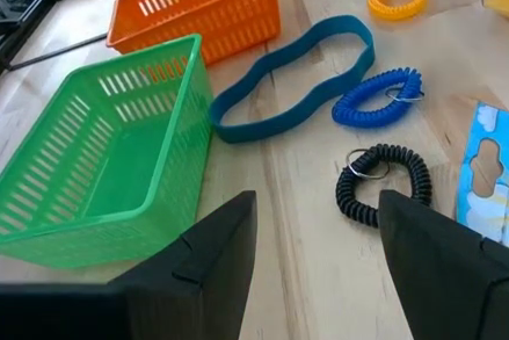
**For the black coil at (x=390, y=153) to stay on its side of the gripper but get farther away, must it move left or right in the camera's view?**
Right

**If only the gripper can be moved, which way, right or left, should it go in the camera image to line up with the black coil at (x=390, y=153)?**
Right

